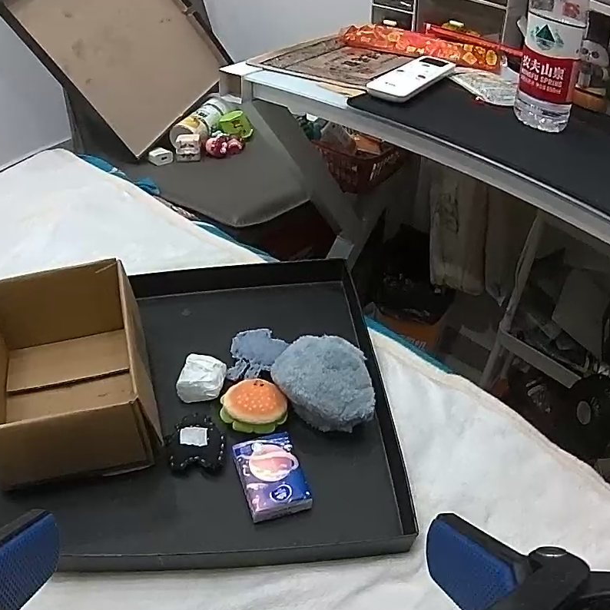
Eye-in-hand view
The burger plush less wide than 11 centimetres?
yep

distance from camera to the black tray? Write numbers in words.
forty-eight centimetres

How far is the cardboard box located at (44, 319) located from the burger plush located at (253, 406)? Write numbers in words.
twenty-six centimetres

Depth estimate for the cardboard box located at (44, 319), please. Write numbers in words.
sixty centimetres

